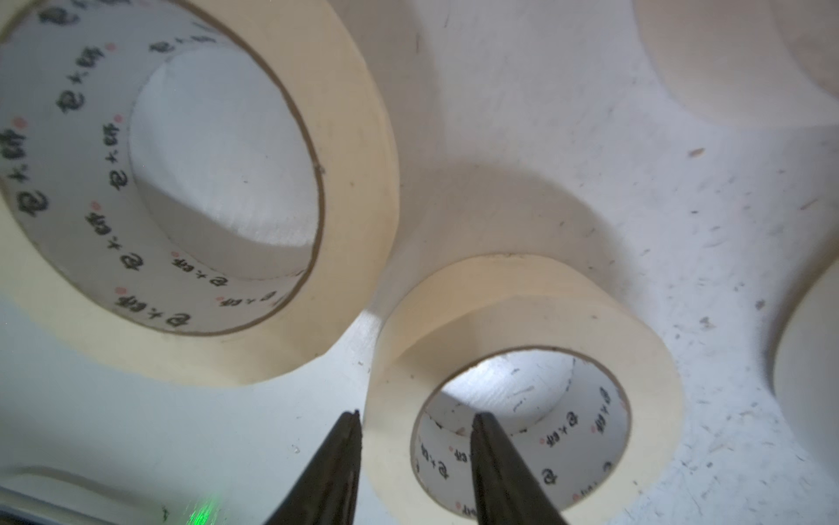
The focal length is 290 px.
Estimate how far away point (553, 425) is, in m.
0.142
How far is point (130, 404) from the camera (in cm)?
13.9
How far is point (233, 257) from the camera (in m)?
0.117
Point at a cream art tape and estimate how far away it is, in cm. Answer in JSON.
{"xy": [502, 316], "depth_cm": 8.7}
